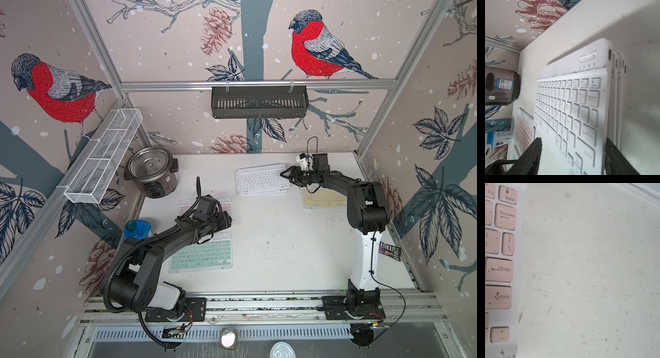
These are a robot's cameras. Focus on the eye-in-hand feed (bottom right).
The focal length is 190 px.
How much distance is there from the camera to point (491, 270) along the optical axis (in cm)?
11.3

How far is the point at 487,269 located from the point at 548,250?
5.5 centimetres

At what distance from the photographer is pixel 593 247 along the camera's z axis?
0.191m

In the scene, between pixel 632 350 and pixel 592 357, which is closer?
pixel 592 357

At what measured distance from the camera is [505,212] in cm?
12.2

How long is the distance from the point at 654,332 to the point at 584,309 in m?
0.122

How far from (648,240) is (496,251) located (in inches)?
7.54

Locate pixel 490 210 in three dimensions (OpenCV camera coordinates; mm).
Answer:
(-49, -35, 113)

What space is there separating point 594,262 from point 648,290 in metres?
0.095

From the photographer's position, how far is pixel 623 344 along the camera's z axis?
0.224 m

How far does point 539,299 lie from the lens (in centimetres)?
14.6

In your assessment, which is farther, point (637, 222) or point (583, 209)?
point (637, 222)

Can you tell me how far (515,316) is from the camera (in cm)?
12.8

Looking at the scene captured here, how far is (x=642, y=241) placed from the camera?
25.3cm

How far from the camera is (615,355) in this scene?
0.215 metres

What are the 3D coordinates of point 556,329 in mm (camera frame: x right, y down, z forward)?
(-12, 44, 158)

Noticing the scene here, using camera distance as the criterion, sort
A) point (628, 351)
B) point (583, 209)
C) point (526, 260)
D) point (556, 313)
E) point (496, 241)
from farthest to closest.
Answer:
point (628, 351)
point (583, 209)
point (556, 313)
point (526, 260)
point (496, 241)

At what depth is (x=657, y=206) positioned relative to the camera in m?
0.278

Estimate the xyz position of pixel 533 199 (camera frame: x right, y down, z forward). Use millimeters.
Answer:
(-28, -49, 144)

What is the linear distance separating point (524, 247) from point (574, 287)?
5.8 cm

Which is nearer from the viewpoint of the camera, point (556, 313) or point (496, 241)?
point (496, 241)

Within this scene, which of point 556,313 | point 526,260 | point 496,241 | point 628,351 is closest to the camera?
point 496,241

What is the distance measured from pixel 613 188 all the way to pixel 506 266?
13.9cm
